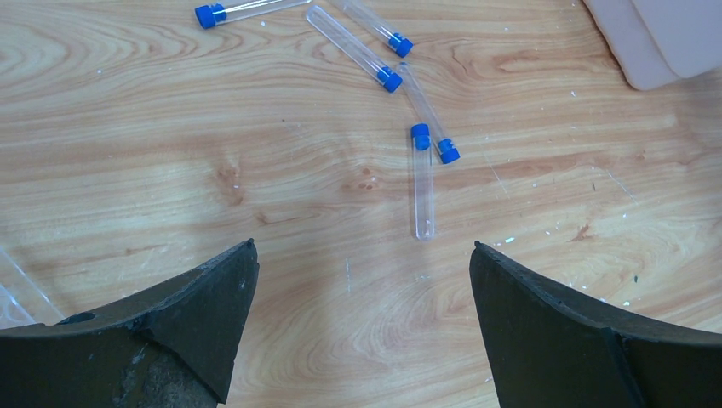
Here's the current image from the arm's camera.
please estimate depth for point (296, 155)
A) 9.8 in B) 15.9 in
A)
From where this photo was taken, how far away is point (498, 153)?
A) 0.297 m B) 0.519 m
A)
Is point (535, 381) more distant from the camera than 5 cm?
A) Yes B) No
A)
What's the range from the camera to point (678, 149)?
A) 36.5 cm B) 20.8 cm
A)
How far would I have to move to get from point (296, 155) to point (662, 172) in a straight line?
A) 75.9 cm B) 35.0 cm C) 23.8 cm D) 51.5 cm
B)
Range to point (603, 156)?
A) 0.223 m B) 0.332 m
B)
